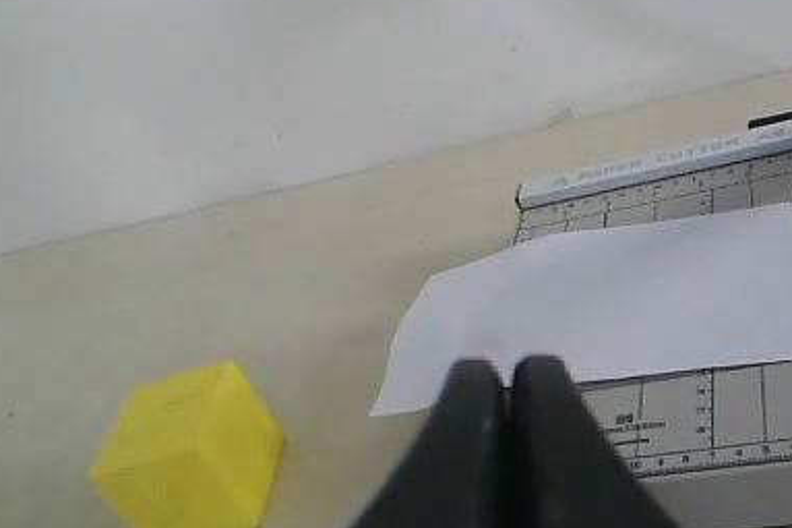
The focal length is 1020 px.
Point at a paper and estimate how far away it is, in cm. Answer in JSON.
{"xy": [728, 288], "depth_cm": 45.3}
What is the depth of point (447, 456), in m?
0.09
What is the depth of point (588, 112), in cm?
72.9
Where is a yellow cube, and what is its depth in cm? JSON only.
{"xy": [191, 450], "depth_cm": 47.3}
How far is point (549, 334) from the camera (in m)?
0.47
